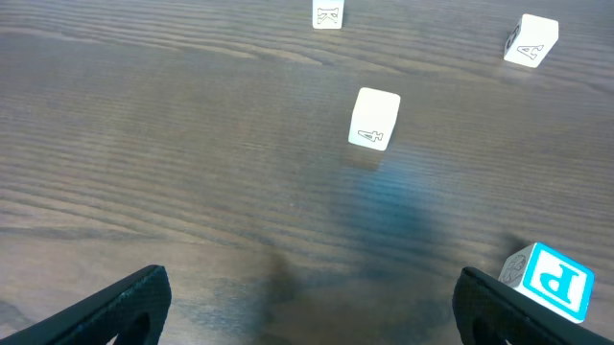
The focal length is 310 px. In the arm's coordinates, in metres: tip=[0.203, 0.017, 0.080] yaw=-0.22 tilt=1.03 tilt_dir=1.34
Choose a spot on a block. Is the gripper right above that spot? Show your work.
Block: at (540, 272)
Spot straight below the gripper: (305, 323)
Gap right in the image ≈ 0.120 m
Gap up in the image ≈ 0.020 m
Image right, in the arm's axes = (cos(yaw), sin(yaw)) = (cos(-0.22), sin(-0.22)) = (0.976, -0.218)
Image up, in the arm's axes = (-sin(yaw), cos(yaw)) = (0.218, 0.976)
Move = gap right × image right + gap up × image up = 0.120 × (0.976, -0.218) + 0.020 × (0.218, 0.976) = (0.121, -0.007) m
New position = tip + move = (0.203, 0.017) + (0.121, -0.007) = (0.324, 0.010) m
Length of the move = √(0.121² + (-0.007)²) = 0.121 m
Lined up (within 0.02 m)? 0.121 ≥ 0.02, so no
